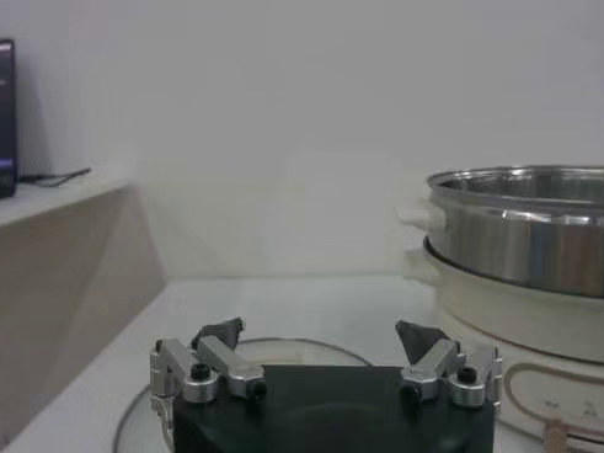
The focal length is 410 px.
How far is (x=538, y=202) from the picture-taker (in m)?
0.319

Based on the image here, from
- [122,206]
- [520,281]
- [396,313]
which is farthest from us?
[122,206]

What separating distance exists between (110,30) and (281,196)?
1.380ft

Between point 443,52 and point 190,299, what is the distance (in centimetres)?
61.0

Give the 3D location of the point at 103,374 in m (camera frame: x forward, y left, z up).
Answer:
(0.511, 0.251, -0.188)

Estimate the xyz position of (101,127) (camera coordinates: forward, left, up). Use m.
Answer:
(0.759, 0.376, 0.185)

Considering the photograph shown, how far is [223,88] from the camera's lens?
0.726m

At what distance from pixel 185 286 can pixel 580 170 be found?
0.661 m

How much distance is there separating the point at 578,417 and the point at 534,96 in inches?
21.69

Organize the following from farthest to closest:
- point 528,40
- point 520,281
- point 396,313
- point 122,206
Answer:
point 122,206 → point 528,40 → point 396,313 → point 520,281

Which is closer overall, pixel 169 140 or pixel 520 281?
pixel 520 281

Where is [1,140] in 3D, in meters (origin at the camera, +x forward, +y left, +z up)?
(0.725, 0.538, 0.153)

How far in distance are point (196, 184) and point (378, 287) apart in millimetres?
389

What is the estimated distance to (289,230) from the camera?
2.557 feet

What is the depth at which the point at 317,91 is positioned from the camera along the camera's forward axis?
2.347ft

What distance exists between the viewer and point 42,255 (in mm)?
826

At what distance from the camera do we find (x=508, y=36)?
67.0 cm

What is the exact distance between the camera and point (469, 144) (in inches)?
28.25

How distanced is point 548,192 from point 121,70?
2.362 ft

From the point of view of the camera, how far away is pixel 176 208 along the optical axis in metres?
0.786

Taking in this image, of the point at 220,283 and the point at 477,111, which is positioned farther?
the point at 220,283

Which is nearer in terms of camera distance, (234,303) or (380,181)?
(234,303)

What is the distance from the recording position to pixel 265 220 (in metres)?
0.778
